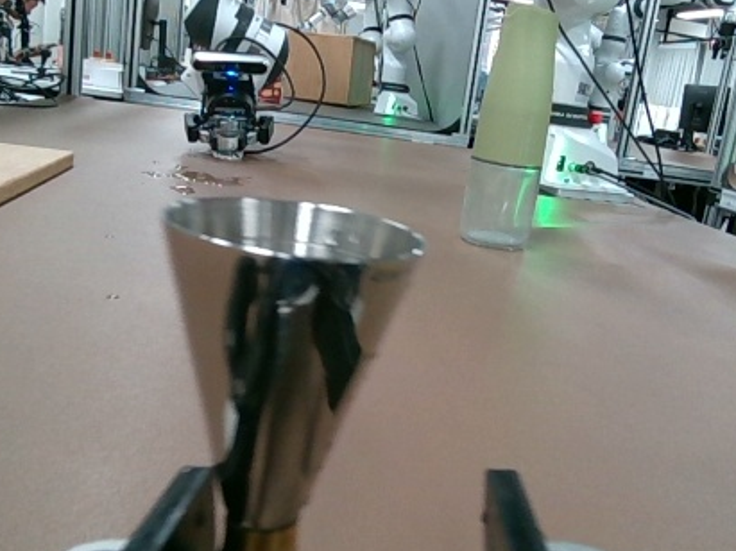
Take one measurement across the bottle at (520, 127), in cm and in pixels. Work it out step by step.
Real size ~ 6.8 cm
Edge pixels: (478, 120), (547, 133)
Size in the image = sqrt((547 - 478)**2 + (133 - 120)**2) = 70 px
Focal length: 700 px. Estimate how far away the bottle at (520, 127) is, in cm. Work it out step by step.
Distance = focal length * real size / size in the image = 700 * 6.8 / 70 = 68.0 cm
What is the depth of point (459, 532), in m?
0.231
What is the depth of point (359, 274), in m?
0.105
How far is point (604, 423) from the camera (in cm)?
32.9
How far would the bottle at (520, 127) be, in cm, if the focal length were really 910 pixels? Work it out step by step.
Distance = focal length * real size / size in the image = 910 * 6.8 / 70 = 88.4 cm
